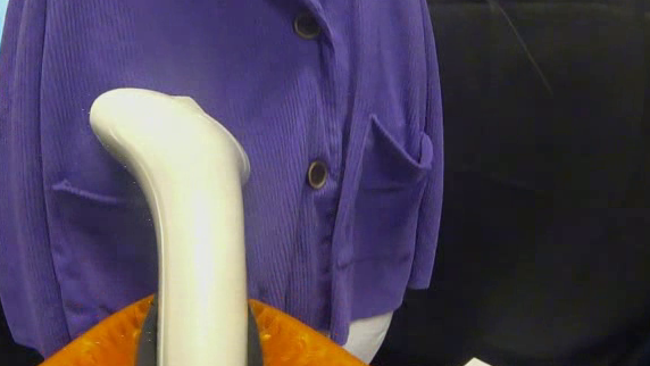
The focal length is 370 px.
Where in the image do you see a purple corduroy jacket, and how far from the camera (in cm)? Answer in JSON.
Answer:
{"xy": [191, 58], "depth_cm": 23.0}

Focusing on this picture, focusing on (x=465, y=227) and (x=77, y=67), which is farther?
(x=465, y=227)

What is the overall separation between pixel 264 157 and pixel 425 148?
167mm

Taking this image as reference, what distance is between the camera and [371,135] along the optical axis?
30.7 centimetres

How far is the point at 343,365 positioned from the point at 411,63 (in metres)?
0.312

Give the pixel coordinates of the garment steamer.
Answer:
[194, 264]

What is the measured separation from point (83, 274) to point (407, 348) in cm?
94.3

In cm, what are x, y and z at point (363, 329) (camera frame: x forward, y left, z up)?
(41.0, -5.7, -19.4)

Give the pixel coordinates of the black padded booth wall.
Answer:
[576, 58]

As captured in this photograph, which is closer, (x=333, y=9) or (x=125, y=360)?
(x=125, y=360)

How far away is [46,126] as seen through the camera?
0.183 m

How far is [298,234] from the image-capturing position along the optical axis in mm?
303

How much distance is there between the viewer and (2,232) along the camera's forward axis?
0.683ft

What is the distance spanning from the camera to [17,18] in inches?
6.55

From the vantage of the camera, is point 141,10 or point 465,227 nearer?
point 141,10

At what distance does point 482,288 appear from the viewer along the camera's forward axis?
0.764m

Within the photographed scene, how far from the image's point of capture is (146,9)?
0.665 ft

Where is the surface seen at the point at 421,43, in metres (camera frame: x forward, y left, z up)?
(0.334, -0.103, 0.147)

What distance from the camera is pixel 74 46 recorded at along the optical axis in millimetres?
181

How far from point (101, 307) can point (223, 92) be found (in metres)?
0.210
